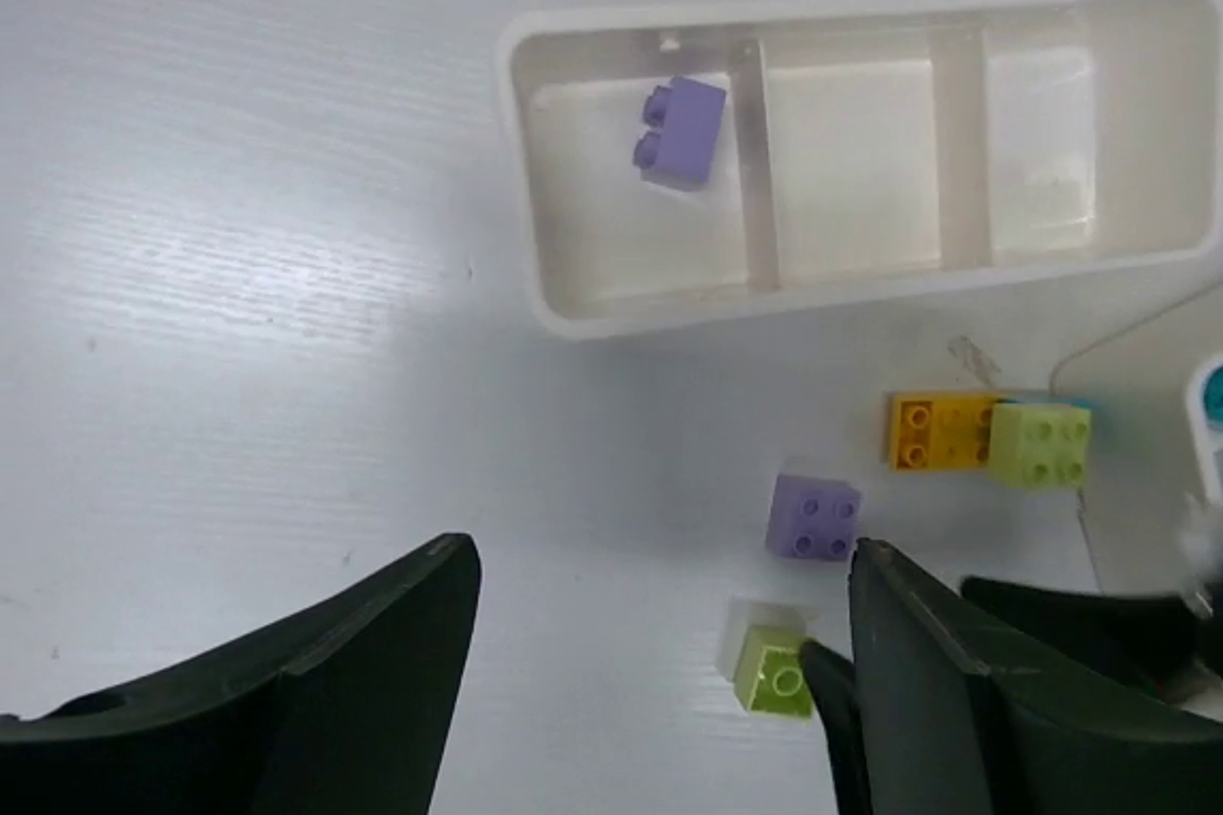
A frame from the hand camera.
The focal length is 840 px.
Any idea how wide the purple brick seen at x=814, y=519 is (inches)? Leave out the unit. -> 1.4
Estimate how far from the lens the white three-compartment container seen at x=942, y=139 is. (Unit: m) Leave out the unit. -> 0.342
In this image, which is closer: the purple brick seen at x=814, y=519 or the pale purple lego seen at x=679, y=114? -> pale purple lego
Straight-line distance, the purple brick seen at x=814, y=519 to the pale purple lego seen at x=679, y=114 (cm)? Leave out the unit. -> 16.5
